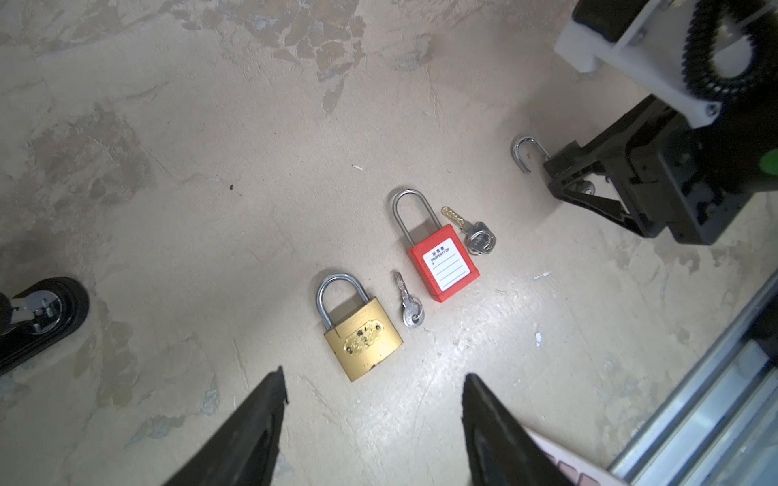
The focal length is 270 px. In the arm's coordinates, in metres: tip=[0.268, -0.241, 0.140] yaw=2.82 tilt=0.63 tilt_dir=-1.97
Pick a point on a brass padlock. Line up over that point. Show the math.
Brass padlock: pixel (363, 341)
Spot straight below the gripper: (361, 334)
Gap right in the picture ≈ 0.001 m
Gap up in the picture ≈ -0.005 m
Picture right, in the arm's axes = (cos(yaw), sin(yaw)) = (cos(2.82), sin(2.82)) = (-0.949, 0.316)
Picture up, in the arm's axes = (-sin(yaw), cos(yaw)) = (-0.316, -0.949)
Move = gap right × picture right + gap up × picture up = 0.001 × (-0.949, 0.316) + (-0.005) × (-0.316, -0.949) = (0.001, 0.005) m
Target = tip + move = (0.268, -0.241) + (0.001, 0.005) = (0.269, -0.236) m
Length of the move = √(0.001² + 0.005²) = 0.005 m
Lined up before moving (within 0.02 m)? 0.005 < 0.02, so yes
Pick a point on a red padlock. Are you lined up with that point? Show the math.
Red padlock: pixel (446, 266)
Spot straight below the gripper: (361, 334)
Gap right in the picture ≈ 0.065 m
Gap up in the picture ≈ 0.047 m
Picture right, in the arm's axes = (cos(yaw), sin(yaw)) = (cos(2.82), sin(2.82)) = (-0.949, 0.316)
Picture up, in the arm's axes = (-sin(yaw), cos(yaw)) = (-0.316, -0.949)
Move = gap right × picture right + gap up × picture up = 0.065 × (-0.949, 0.316) + 0.047 × (-0.316, -0.949) = (-0.077, -0.024) m
Target = tip + move = (0.268, -0.241) + (-0.077, -0.024) = (0.191, -0.265) m
Length of the move = √((-0.077)² + (-0.024)²) = 0.081 m
Lined up (within 0.02 m)? 0.081 ≥ 0.02, so no
